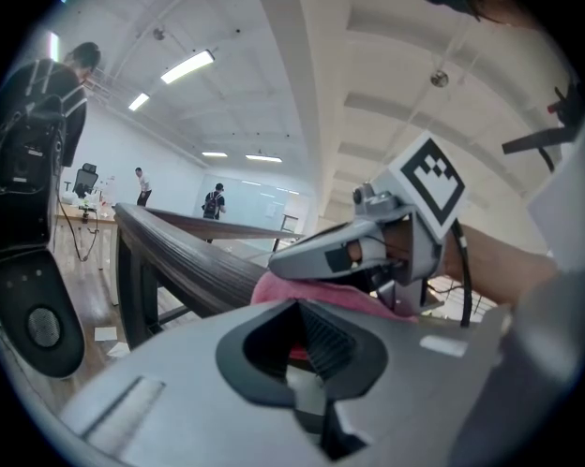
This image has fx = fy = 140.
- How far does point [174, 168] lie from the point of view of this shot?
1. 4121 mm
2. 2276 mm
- 1. 4121 mm
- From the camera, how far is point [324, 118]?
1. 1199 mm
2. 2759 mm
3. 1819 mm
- 1. 1199 mm
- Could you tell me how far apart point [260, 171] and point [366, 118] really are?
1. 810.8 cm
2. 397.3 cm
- 2. 397.3 cm
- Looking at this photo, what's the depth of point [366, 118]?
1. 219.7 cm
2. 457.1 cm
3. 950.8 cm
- 1. 219.7 cm
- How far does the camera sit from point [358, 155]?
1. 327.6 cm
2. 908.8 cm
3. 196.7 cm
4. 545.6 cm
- 1. 327.6 cm
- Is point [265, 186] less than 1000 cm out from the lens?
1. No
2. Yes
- 2. Yes
